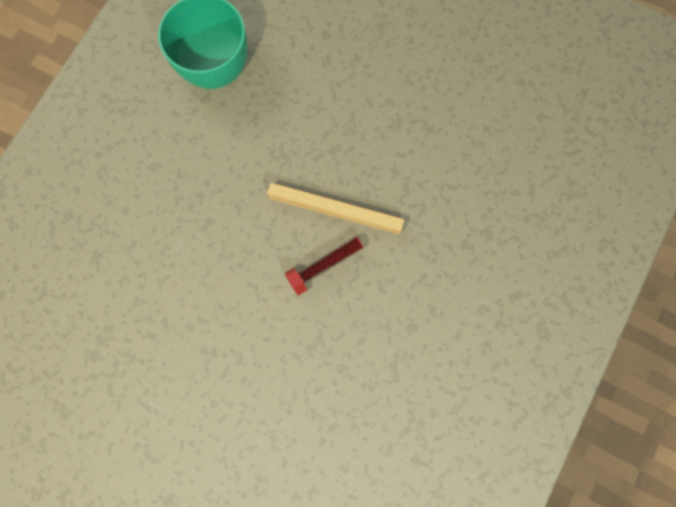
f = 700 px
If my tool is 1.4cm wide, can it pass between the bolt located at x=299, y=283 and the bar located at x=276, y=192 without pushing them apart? Yep.
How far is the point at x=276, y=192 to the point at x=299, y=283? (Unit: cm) 12.8cm.
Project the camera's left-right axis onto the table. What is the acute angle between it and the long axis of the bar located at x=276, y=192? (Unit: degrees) 16°.
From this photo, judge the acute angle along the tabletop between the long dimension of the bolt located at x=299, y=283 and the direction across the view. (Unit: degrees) 32°.
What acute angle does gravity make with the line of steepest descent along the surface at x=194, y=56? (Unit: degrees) 90°.
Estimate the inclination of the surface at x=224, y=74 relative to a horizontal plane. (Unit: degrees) 86°.
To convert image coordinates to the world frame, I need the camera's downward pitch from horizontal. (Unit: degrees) 78°.
